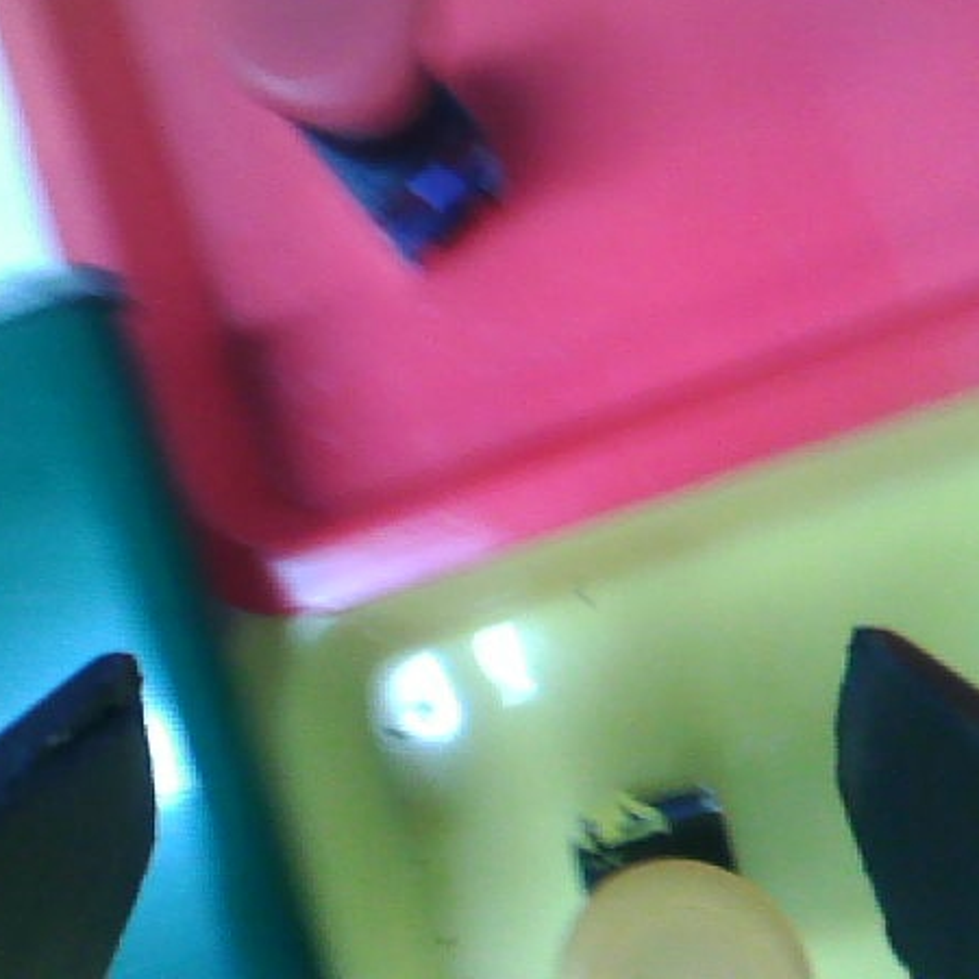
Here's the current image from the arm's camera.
Q1. Suppose the robot spins its wrist half a turn around the camera's viewing axis. Would the green belt at column 627, row 823 then appear right or left of the red-capped button at column 327, row 33? Answer in JSON.
A1. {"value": "left"}

Q2. Suppose the yellow cap at column 690, row 923 is rotated so it points at the red-capped button at column 327, row 33. Does it then point left or right in the camera's view? Answer in JSON.
A2. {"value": "left"}

Q3. If a printer prints this photo starting from its bottom edge, which of the green belt at column 627, row 823 or the red-capped button at column 327, row 33 gets printed first? Answer in JSON.
A3. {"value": "the green belt"}

